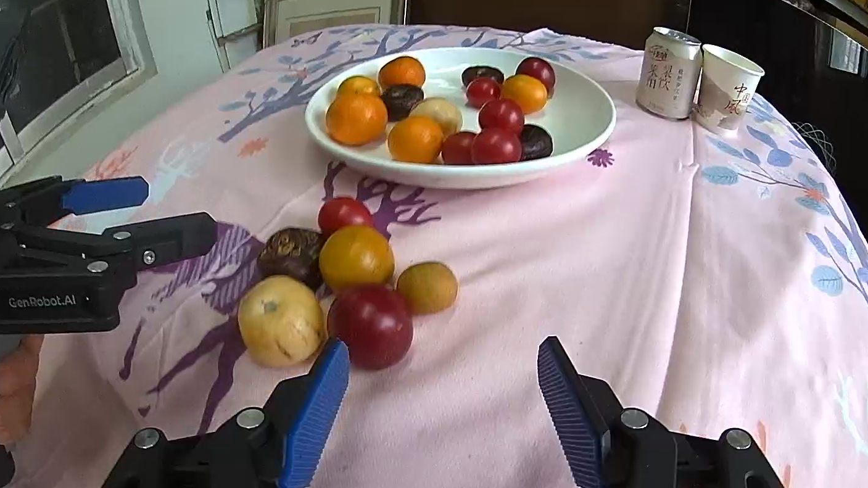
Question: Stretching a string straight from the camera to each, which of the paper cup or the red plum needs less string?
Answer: The red plum.

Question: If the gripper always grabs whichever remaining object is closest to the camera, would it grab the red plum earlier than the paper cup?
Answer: Yes.

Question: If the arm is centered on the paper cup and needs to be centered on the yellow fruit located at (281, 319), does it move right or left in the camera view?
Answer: Left.

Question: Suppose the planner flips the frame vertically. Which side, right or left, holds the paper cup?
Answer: Right.

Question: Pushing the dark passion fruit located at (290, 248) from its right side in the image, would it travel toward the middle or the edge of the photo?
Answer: The edge.

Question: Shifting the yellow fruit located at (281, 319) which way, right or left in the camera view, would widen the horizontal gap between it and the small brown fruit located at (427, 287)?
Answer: Left.

